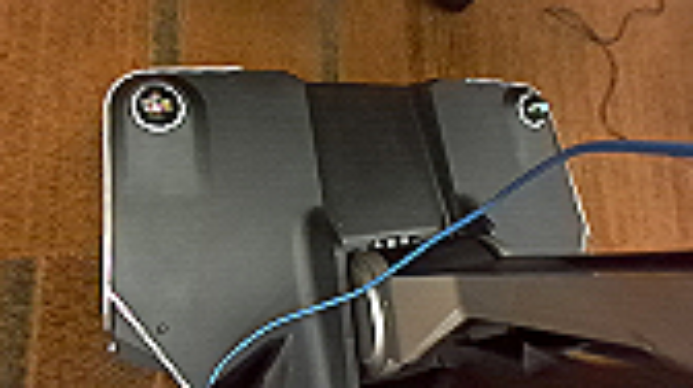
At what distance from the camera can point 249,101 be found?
447 mm

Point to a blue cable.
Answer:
(435, 241)

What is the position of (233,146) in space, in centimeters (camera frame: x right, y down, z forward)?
(-12.9, -5.5, 42.8)

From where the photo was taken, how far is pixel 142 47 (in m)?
0.68

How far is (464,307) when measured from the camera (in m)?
0.26

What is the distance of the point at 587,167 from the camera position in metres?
1.02

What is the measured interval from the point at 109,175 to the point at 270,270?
0.630ft

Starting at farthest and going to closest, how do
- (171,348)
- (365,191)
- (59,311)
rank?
(59,311) > (365,191) > (171,348)

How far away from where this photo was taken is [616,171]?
3.449ft

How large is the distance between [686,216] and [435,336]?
125.9 cm

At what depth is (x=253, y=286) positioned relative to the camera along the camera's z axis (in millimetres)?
407

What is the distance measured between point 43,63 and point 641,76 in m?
1.50

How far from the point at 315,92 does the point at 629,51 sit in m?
1.13

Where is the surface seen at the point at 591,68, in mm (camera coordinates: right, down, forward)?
(708, -364, 1077)

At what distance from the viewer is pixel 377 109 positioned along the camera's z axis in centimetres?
54.3

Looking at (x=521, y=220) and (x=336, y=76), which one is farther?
(x=336, y=76)

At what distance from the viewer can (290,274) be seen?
41.6 centimetres

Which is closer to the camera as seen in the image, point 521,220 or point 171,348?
point 171,348
